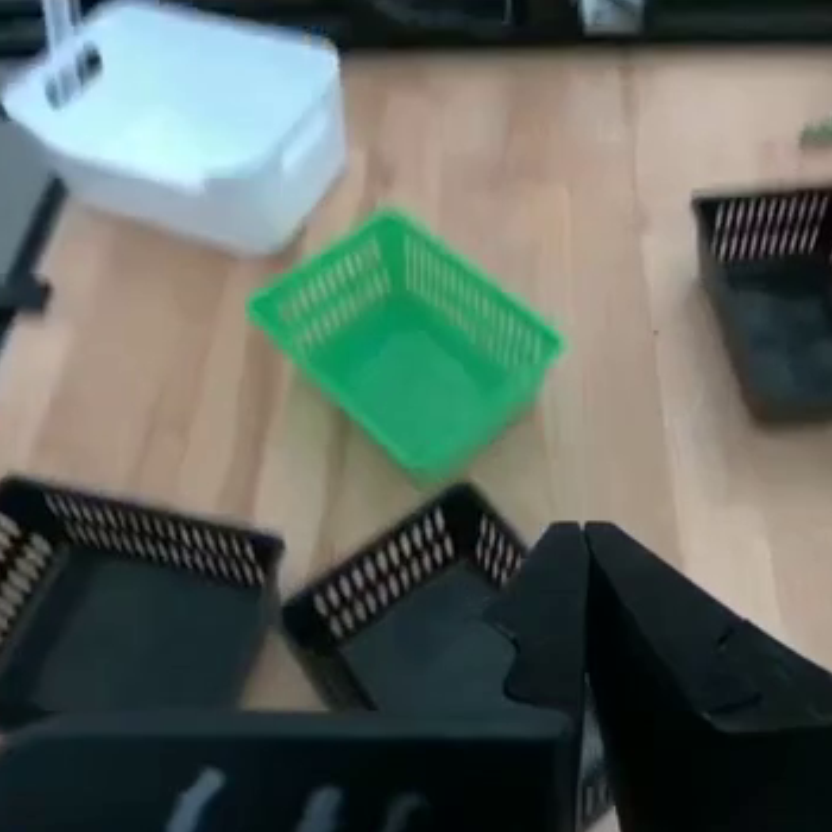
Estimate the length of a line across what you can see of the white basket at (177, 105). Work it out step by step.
Real size ~ 20.6 cm
Opposite edges: (33, 66), (340, 167)
Size in the image = sqrt((340 - 33)**2 + (167 - 66)**2) = 323 px
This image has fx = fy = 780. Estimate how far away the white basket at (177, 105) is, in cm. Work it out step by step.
Distance = focal length * real size / size in the image = 780 * 20.6 / 323 = 49.7 cm
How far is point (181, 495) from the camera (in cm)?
42.1
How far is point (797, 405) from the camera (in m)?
0.410
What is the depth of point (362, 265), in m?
0.460
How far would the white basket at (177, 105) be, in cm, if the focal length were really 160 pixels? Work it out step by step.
Distance = focal length * real size / size in the image = 160 * 20.6 / 323 = 10.2 cm
